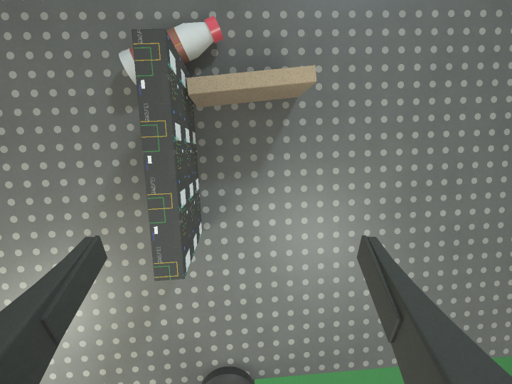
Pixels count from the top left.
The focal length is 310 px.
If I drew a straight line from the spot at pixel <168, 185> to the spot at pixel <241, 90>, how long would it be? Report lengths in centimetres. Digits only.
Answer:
15
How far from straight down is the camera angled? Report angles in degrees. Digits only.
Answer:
8
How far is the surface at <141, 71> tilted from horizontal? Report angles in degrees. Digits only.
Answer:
0
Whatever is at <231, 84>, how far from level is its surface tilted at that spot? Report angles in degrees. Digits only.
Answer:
0
